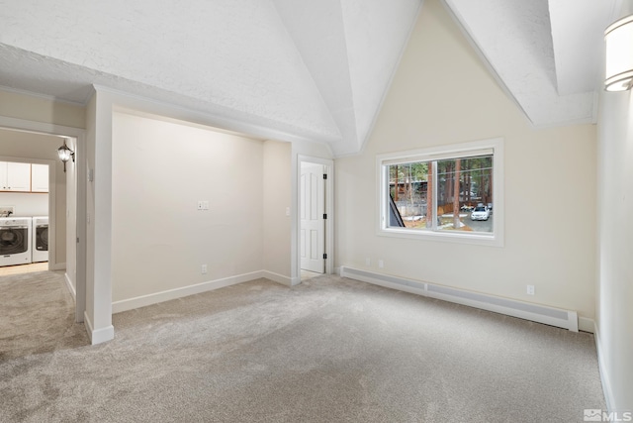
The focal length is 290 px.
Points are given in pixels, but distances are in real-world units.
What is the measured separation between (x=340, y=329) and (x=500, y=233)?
2209 mm

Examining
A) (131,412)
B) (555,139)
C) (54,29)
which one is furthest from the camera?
(555,139)

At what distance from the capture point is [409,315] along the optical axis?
3.33 m

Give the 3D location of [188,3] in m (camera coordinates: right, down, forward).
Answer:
(-1.25, -2.02, 2.79)

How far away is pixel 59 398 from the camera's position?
190 cm

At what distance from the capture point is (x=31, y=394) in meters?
1.93

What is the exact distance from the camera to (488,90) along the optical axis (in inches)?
135

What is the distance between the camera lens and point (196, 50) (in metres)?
2.89

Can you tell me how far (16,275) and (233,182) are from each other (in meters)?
4.26

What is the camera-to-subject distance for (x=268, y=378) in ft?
6.95

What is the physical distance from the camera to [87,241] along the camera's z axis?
296 cm

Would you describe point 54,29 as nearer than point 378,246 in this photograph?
Yes

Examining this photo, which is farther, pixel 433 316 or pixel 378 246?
pixel 378 246

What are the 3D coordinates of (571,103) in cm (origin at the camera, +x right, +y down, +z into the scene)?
(254, -107, 286)

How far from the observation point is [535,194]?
125 inches

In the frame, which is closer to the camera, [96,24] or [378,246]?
[96,24]

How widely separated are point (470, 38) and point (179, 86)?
3.40 metres

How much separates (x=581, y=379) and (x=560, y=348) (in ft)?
1.68

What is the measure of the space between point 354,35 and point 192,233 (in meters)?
3.38

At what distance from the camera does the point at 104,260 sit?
8.96 ft

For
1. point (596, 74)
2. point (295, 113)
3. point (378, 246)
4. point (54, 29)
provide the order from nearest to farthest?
point (54, 29), point (596, 74), point (295, 113), point (378, 246)

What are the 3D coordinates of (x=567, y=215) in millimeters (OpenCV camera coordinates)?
(2619, 41, 2992)

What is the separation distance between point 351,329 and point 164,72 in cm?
311
